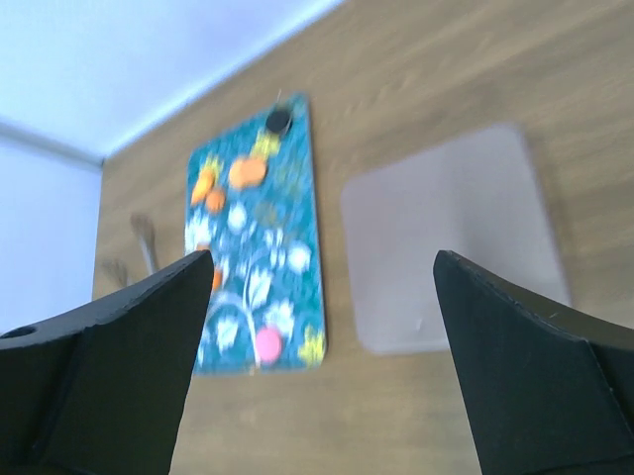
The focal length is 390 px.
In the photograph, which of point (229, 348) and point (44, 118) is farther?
point (44, 118)

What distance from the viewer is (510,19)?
0.412 m

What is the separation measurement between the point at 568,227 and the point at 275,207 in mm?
355

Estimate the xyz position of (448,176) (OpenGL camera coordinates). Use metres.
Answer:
(0.114, 0.058, -0.347)

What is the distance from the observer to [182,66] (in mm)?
681

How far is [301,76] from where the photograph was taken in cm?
58.1

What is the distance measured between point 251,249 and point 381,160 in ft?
0.744

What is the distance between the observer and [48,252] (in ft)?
2.696

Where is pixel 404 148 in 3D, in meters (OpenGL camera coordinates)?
(0.098, 0.108, -0.455)

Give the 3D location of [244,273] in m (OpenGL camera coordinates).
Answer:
(-0.112, -0.047, -0.561)

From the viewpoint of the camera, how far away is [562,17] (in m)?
0.382

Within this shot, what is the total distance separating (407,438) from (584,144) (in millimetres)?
327

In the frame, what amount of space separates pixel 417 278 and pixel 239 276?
0.302m

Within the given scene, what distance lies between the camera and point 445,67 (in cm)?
44.5

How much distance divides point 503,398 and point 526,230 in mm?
246

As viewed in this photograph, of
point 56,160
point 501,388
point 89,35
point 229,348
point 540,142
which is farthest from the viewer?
point 56,160

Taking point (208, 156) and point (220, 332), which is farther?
point (208, 156)

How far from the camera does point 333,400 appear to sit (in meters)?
0.443

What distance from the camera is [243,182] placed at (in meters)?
0.589

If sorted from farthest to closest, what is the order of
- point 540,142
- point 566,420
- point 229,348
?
1. point 229,348
2. point 540,142
3. point 566,420

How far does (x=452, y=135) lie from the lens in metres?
0.424

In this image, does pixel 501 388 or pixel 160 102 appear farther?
pixel 160 102

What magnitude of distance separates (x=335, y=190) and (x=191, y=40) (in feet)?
1.222
